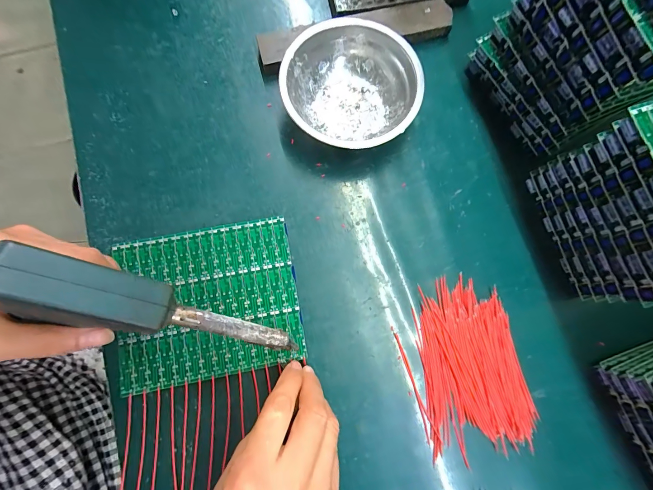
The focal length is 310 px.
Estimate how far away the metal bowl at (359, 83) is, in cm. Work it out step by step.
Edges: (278, 82), (424, 82)
Actual size ≈ 14.0 cm
Apparent size = 424 − 278 = 146 px
Distance from the camera = focal length × actual size ÷ apparent size = 310 × 14.0 ÷ 146 = 29.7 cm
